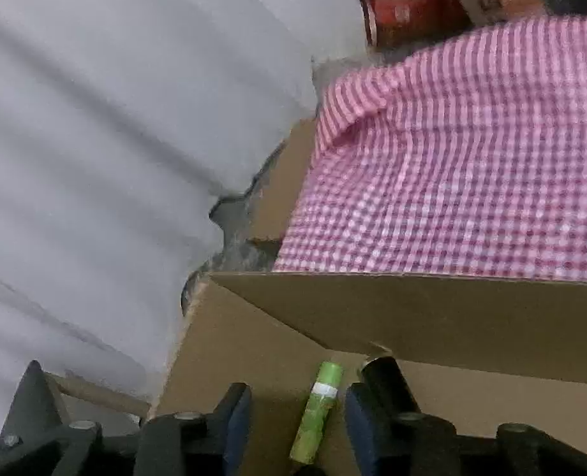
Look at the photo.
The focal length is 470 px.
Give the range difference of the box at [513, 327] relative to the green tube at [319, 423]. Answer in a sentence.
That's about -10.2 centimeters.
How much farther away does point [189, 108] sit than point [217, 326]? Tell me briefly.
Roughly 94.7 centimeters.
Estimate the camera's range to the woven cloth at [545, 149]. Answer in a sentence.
The depth is 28.9 centimeters.
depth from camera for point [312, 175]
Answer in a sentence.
I'd say 43.1 centimeters.
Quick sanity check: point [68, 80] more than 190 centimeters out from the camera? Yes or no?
No.
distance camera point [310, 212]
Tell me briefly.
Approximately 40.5 centimeters.
